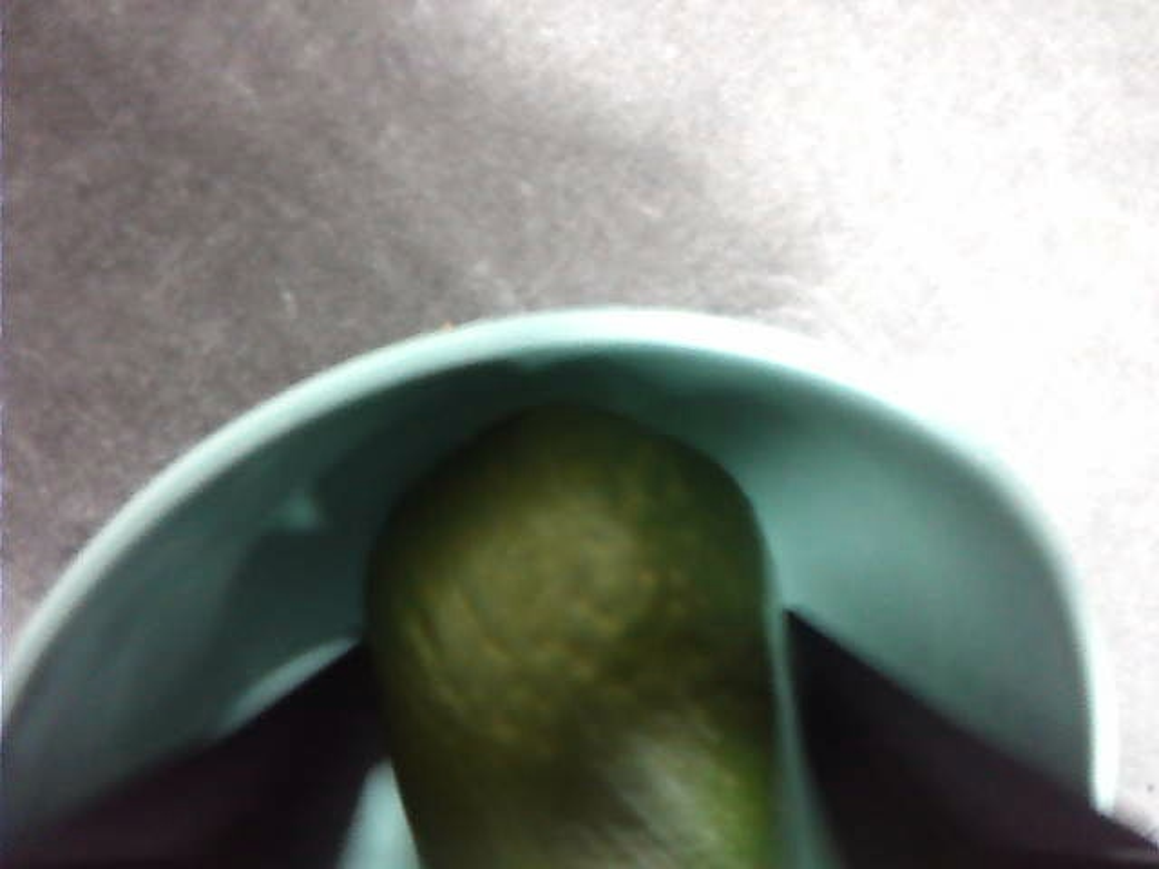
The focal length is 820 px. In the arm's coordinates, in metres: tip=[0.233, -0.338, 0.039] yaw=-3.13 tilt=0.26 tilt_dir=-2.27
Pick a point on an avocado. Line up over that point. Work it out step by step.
Avocado: pixel (576, 634)
Where the gripper would land: (599, 632)
Offset right in the image ≈ -0.009 m
Offset up in the image ≈ 0.014 m
Image right, in the arm's axes = (cos(yaw), sin(yaw)) = (cos(-3.13), sin(-3.13)) = (-1.000, -0.012)
Image up, in the arm's axes = (-sin(yaw), cos(yaw)) = (0.012, -1.000)
Move = offset right · image right + offset up · image up = -0.009 · (-1.000, -0.012) + 0.014 · (0.012, -1.000) = (0.009, -0.014) m
Goal = tip + move = (0.233, -0.338) + (0.009, -0.014) = (0.242, -0.352) m
Distance to move = √(0.009² + (-0.014)²) = 0.017 m
Already lined up (within 0.02 m)? 0.017 < 0.02, so yes
